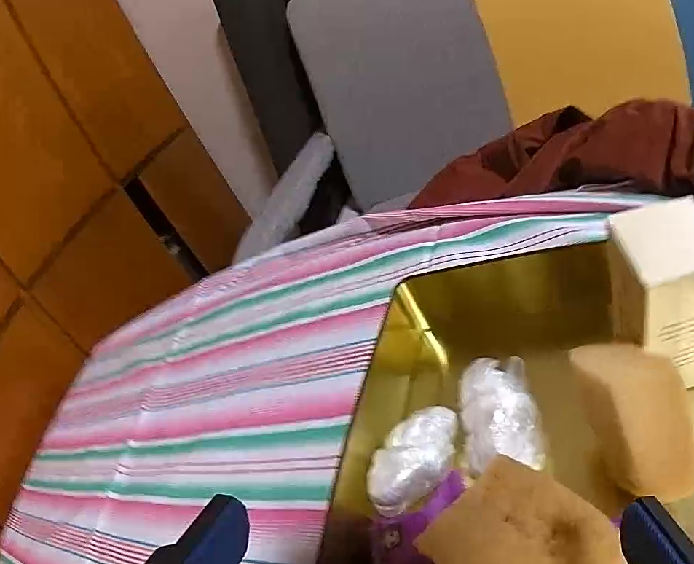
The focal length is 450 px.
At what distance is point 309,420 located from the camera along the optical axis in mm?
324

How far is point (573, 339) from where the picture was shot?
25.9 centimetres

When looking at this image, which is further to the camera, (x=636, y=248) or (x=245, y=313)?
(x=245, y=313)

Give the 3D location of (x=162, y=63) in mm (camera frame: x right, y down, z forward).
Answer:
(-591, -691, 1186)

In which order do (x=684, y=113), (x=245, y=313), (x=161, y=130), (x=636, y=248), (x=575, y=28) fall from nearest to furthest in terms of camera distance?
1. (x=636, y=248)
2. (x=684, y=113)
3. (x=245, y=313)
4. (x=575, y=28)
5. (x=161, y=130)

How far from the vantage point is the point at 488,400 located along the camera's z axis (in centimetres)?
21.4

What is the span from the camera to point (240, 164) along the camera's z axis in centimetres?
138.6

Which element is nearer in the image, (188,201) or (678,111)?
(678,111)

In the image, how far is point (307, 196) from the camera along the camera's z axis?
31.58 inches

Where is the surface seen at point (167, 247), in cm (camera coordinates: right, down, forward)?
(-48.3, -10.8, 113.6)

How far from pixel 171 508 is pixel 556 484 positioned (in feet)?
1.040

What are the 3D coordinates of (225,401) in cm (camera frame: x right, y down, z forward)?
(-11.6, 10.5, 39.5)

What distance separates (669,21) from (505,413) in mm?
861

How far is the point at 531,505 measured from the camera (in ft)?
0.469

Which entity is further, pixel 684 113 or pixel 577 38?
pixel 577 38

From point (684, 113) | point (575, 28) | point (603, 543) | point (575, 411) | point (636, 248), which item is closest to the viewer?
point (603, 543)

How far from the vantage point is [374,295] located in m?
0.399

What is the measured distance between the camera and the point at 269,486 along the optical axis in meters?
0.294

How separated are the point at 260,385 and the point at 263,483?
0.337ft

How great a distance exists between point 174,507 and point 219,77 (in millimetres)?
1209

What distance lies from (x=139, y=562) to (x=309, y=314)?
0.278 meters

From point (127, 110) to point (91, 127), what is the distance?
0.483 feet

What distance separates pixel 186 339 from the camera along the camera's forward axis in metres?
0.525
